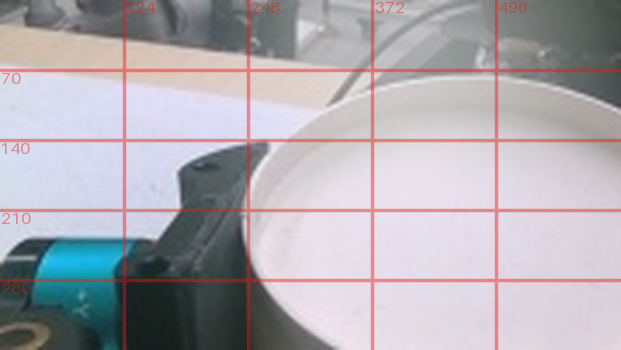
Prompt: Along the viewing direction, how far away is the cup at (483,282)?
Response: 3 inches

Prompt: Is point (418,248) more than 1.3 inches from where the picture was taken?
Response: Yes

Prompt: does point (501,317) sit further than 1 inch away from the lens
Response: Yes

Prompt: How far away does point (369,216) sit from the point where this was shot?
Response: 3 inches

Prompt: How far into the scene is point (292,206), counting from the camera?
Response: 4 inches

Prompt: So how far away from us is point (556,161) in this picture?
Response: 4 inches

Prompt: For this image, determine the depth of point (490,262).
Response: 3 inches

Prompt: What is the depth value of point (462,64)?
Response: 7 inches

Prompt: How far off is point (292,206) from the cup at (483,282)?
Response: 1 inch

